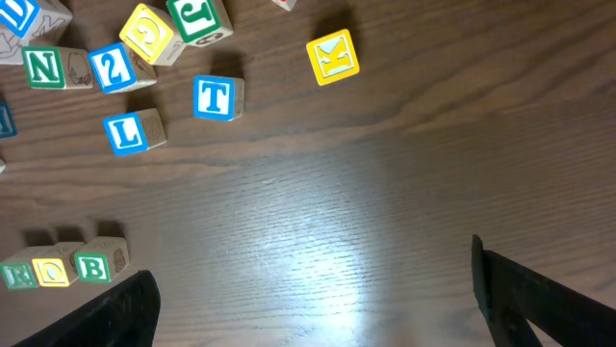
Prompt: Relative move from jaws to the yellow block at (146, 34)?
(A) 0.113m right, 0.069m up, 0.168m forward
(B) 0.113m right, 0.069m down, 0.168m forward
(C) 0.113m left, 0.069m down, 0.168m forward
(D) 0.113m left, 0.069m up, 0.168m forward
Response: D

